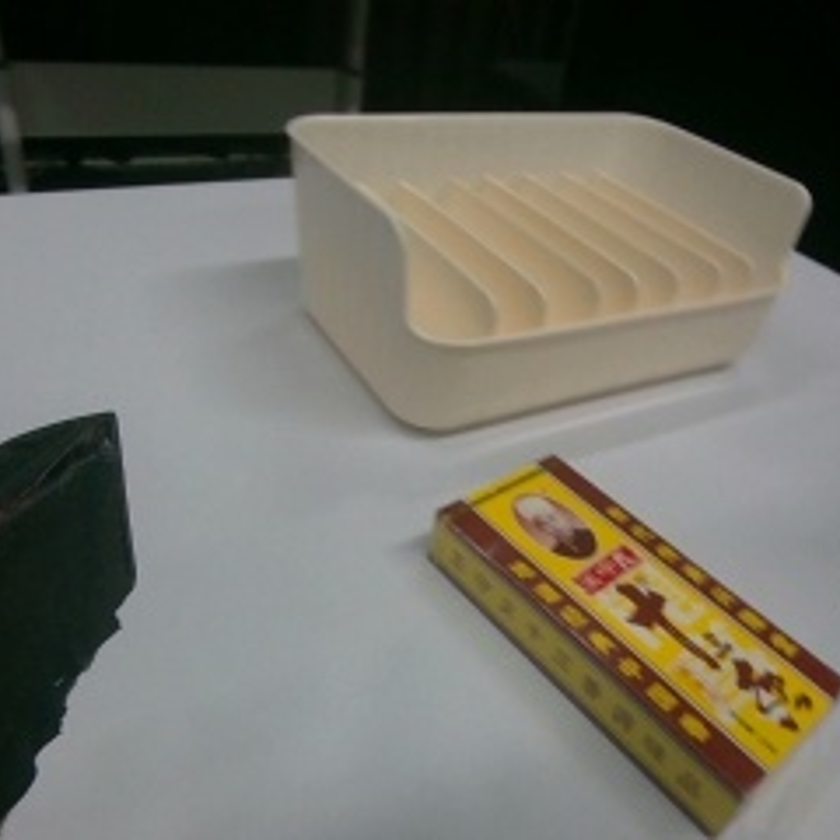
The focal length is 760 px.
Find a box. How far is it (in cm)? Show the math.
Pixel: (694, 680)
Endpoints: (492, 487), (781, 761)
Apparent size = sqrt((781 - 492)**2 + (761 - 487)**2) = 398 px
True size ~ 11.6 cm
Depth = focal length * true size / apparent size = 760 * 11.6 / 398 = 22.2 cm
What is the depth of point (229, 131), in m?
1.821
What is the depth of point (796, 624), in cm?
26.7
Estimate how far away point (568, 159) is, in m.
0.436
